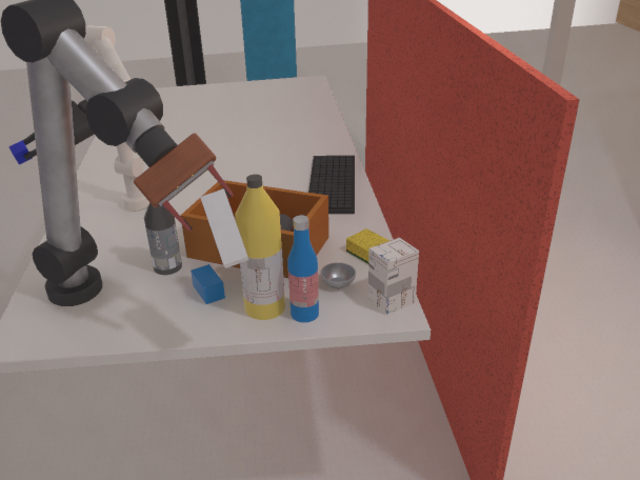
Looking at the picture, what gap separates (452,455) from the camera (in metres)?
1.80

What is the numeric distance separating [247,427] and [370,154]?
1.44 meters

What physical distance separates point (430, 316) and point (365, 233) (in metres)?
0.61

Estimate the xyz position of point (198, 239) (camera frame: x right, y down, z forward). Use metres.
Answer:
(-0.291, -0.001, 1.474)

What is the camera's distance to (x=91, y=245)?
1.36 meters

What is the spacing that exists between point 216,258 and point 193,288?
0.11 metres

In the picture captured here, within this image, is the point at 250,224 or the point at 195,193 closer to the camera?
the point at 250,224

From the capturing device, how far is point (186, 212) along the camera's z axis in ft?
4.82

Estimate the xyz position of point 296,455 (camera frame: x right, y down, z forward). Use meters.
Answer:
(-0.069, 0.620, 1.800)

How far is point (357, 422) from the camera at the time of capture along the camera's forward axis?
190.4 cm

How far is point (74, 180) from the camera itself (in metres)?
1.23

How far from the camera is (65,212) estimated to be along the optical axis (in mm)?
1248

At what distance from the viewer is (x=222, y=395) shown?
2.00 metres

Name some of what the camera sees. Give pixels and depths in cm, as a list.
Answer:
- bottle (261, 253): 122.1 cm
- keyboard (335, 181): 181.7 cm
- block (207, 284): 134.1 cm

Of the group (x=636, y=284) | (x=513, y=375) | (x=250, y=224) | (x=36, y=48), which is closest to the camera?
(x=36, y=48)

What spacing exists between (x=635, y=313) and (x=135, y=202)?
1.79 meters

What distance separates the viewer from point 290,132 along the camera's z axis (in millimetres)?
2198

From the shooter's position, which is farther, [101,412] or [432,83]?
[101,412]
